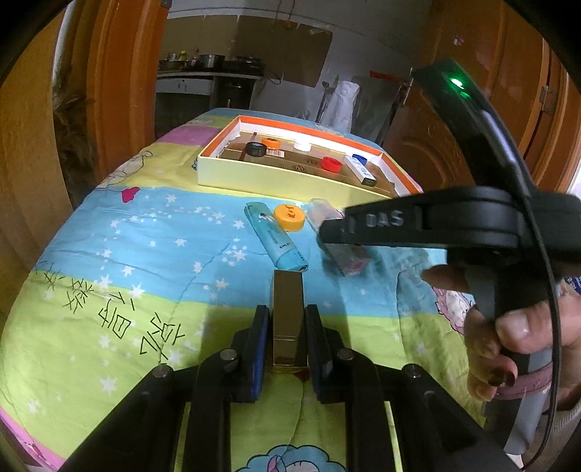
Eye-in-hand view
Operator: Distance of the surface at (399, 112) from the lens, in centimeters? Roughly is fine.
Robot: approx. 93 centimeters
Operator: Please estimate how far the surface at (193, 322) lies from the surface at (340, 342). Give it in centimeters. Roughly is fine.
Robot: approx. 9 centimeters
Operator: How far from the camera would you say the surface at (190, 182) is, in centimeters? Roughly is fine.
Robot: approx. 22 centimeters
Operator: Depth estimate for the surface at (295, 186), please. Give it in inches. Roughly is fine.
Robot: approx. 9 inches
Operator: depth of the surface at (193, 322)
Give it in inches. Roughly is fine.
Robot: approx. 5 inches
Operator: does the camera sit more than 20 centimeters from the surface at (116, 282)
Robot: no
